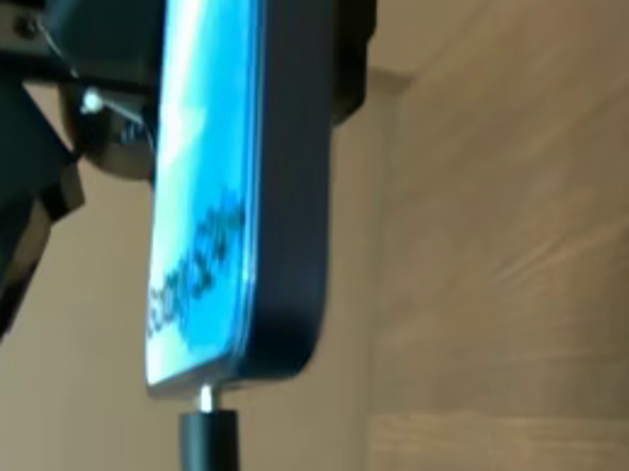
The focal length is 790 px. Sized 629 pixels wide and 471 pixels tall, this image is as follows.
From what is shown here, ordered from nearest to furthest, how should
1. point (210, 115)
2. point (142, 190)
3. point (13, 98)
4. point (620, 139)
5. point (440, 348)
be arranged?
1. point (210, 115)
2. point (13, 98)
3. point (620, 139)
4. point (440, 348)
5. point (142, 190)

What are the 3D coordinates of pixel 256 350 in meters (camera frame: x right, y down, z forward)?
(-0.005, 0.010, 0.067)

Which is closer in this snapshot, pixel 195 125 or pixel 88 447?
pixel 195 125

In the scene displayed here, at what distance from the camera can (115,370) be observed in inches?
33.51

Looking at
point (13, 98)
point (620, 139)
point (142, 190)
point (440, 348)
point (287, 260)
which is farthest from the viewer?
point (142, 190)

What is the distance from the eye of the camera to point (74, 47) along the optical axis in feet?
0.547

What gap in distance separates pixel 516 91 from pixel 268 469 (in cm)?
48.2

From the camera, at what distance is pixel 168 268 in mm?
109

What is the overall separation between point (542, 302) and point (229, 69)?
0.506m

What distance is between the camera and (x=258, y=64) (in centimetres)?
6.9

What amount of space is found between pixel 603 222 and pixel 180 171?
0.437 meters

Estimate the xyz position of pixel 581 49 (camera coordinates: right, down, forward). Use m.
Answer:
(0.186, -0.128, 0.556)

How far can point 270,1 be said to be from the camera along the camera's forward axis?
0.070 m

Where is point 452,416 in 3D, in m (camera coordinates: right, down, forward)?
(0.118, 0.155, 0.660)

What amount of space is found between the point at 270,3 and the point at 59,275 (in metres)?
0.839

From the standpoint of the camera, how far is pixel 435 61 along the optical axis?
2.789ft

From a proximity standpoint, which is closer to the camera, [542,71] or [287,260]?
[287,260]

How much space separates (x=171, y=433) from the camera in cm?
84.9

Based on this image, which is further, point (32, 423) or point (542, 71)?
point (32, 423)

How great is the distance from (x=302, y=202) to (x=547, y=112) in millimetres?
561

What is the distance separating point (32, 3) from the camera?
0.614 ft

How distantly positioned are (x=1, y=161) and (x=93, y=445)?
661 mm

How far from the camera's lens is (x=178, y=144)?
0.111 meters
